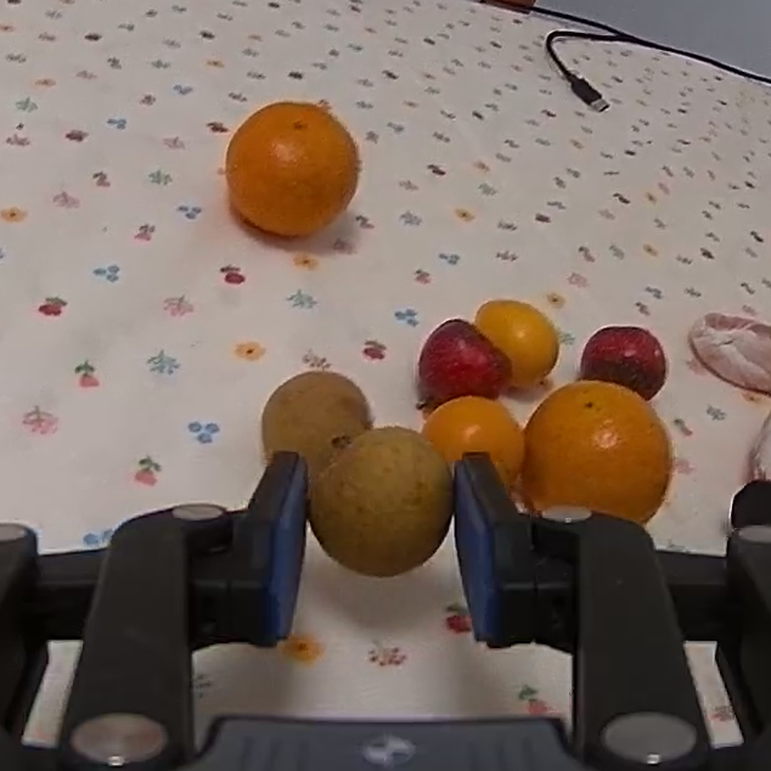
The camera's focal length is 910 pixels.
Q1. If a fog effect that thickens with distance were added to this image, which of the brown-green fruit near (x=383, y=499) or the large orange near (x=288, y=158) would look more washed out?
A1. The large orange.

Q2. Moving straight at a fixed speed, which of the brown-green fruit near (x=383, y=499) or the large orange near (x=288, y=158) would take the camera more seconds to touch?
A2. The large orange.

